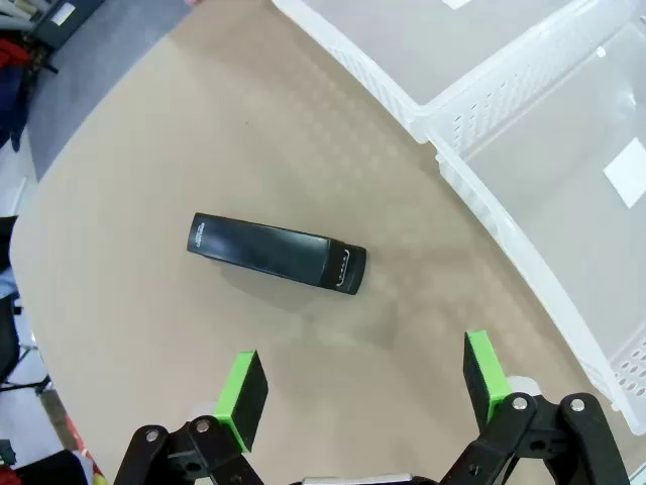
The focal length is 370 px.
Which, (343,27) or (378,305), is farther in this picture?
(343,27)

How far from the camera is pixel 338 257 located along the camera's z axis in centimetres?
20.2

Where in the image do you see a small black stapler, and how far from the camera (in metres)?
(275, 254), 0.207 metres

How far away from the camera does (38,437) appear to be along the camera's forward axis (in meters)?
1.393

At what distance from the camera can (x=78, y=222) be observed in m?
0.321

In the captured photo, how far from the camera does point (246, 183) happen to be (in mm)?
275

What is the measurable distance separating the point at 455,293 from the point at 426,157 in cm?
9.6

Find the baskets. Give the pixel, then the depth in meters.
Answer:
(485, 193), 0.162 meters

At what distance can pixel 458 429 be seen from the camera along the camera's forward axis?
0.220 meters

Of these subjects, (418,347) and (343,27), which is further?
(343,27)

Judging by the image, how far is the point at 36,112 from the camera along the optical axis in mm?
1795

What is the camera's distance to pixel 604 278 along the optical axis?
0.203 meters

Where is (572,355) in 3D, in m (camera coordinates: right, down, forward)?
(0.173, 0.074, 0.206)

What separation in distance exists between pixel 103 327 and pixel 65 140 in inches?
77.16

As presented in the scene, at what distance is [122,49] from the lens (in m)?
1.608

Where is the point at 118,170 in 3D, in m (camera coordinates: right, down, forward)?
(-0.199, -0.076, 0.312)

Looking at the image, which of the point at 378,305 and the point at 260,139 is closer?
the point at 378,305

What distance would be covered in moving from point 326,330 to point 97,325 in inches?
8.96

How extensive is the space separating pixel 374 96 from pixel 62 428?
2035 millimetres
